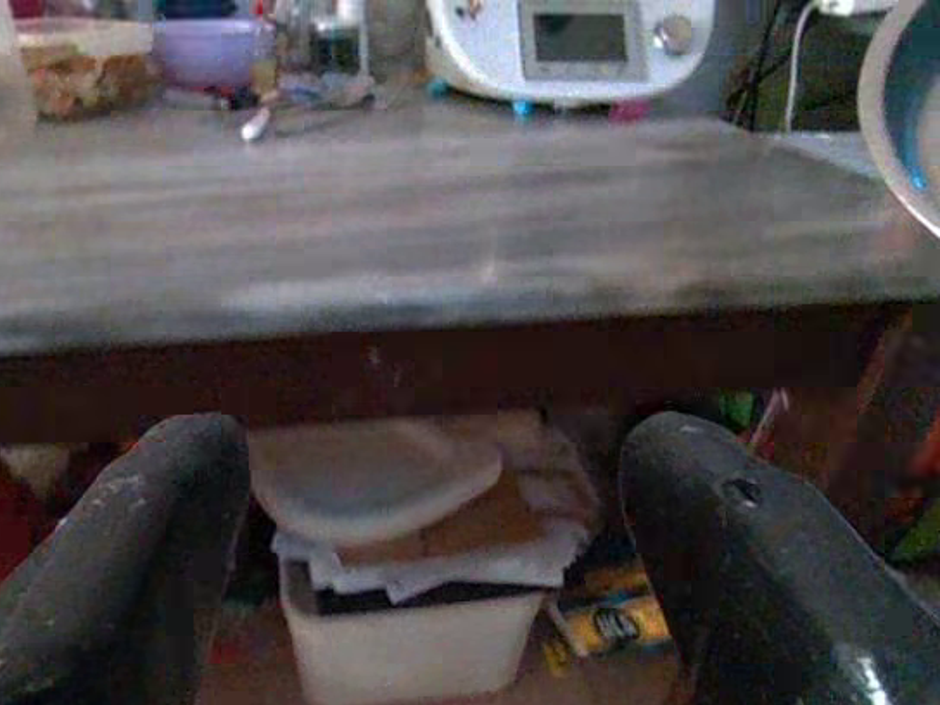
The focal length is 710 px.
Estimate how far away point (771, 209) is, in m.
0.427
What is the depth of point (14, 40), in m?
0.544
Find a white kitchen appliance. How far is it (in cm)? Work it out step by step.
Location: (565, 52)
Edge pixels: (427, 53), (704, 53)
Size in pixels = 704 − 427 = 277 px
Physical size ≈ 25.8 cm
Distance = focal length × physical size ÷ size in pixels = 710 × 25.8 ÷ 277 = 66.1 cm
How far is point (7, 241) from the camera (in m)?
0.365
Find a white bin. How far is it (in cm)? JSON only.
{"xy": [384, 673], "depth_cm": 85.8}
